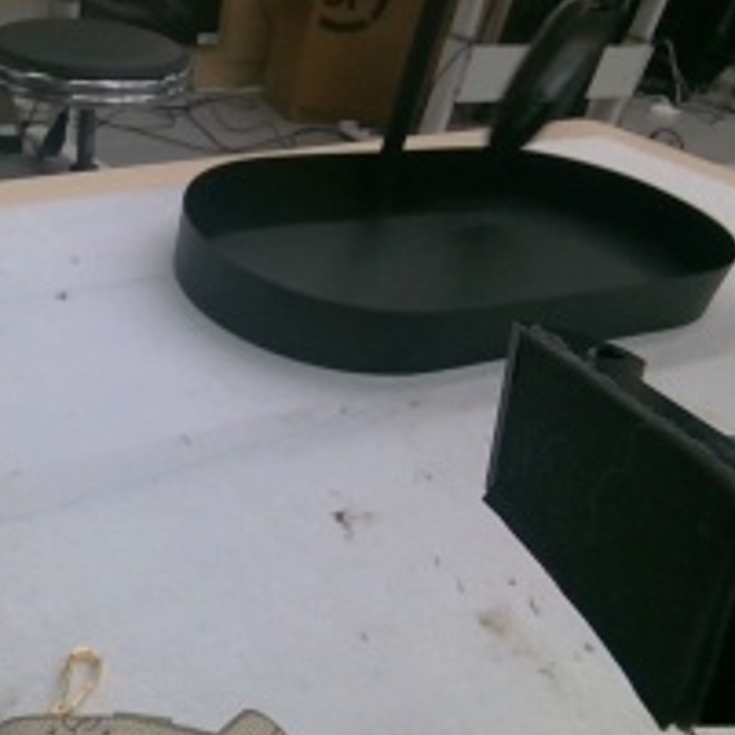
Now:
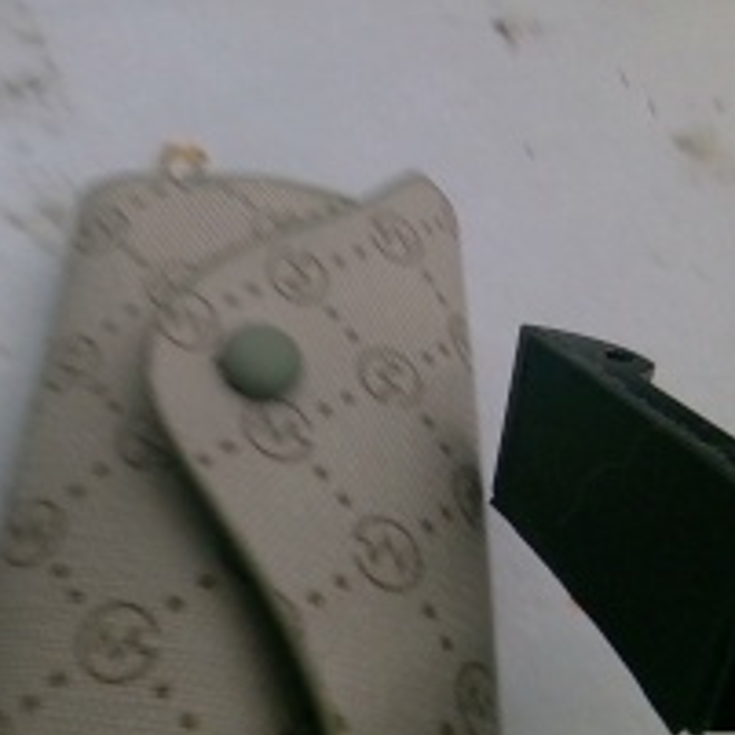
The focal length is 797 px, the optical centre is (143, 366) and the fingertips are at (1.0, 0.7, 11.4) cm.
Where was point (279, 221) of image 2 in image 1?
out of view
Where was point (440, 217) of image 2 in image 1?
out of view
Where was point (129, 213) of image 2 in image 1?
out of view
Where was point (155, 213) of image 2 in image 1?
out of view
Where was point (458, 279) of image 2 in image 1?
out of view
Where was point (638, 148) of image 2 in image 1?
[450, 627]
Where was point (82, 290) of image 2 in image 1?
out of view
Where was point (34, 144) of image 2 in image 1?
out of view
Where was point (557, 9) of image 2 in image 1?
[383, 497]
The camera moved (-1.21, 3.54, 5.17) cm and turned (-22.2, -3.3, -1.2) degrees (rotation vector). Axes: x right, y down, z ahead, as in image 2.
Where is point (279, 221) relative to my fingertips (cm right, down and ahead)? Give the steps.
In image 1: out of view, so can't triangulate
Depth by eye ≈ 12.1 cm
Right of the camera = (x − centre x) × depth ÷ focal length = (279 − 143) × 12.1 ÷ 797 = 2.1 cm
Down from the camera = (y − centre y) × depth ÷ focal length = (221 − 366) × 12.1 ÷ 797 = -2.2 cm
From the fingertips = (right, down, depth) − fingertips = (2.1, -2.2, 12.1) − (1.0, 0.7, 11.4) = (1.1, -2.9, 0.7) cm
Would the fingertips close on that exact spot? no
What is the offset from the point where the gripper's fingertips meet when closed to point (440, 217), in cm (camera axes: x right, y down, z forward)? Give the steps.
In image 1: out of view, so can't triangulate
Depth by eye ≈ 12.4 cm
Right of the camera = (x − centre x) × depth ÷ focal length = (440 − 143) × 12.4 ÷ 797 = 4.6 cm
Down from the camera = (y − centre y) × depth ÷ focal length = (217 − 366) × 12.4 ÷ 797 = -2.3 cm
From the fingertips = (right, down, depth) − fingertips = (4.6, -2.3, 12.4) − (1.0, 0.7, 11.4) = (3.6, -3.0, 1.0) cm
Would the fingertips close on that exact spot? no
